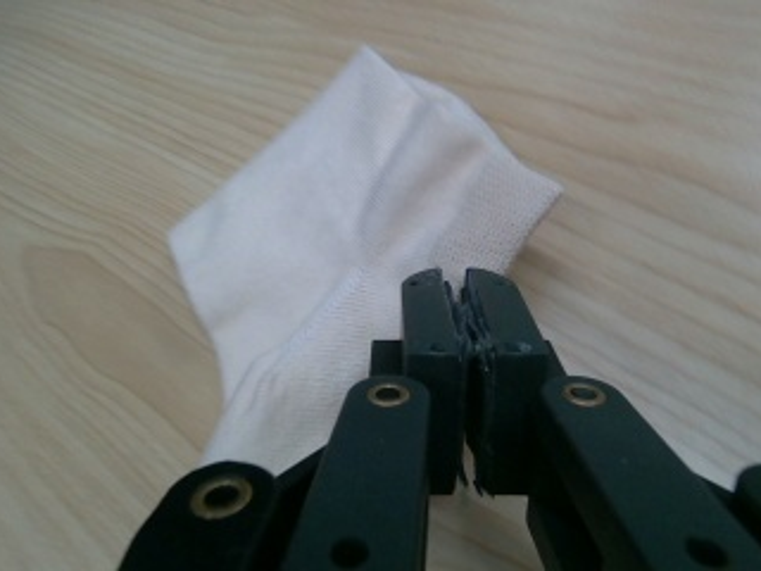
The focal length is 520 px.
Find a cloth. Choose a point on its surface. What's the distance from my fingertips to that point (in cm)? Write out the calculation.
Where the fingertips would meet: pixel (453, 315), depth ≈ 11.2 cm
Cloth: pixel (386, 193), depth ≈ 13.7 cm
Ahead = object depth − fingertip depth = 13.7 − 11.2 = 2.5 cm
Right of the fingertips ≈ -1.6 cm
Down from the fingertips ≈ -3.1 cm
Total distance = √(ahead² + right² + down²) = √(2.5² + (-1.6)² + (-3.1)²) = 4.3 cm
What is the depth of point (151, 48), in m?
0.220
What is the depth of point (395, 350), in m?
0.086
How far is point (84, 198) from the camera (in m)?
0.177
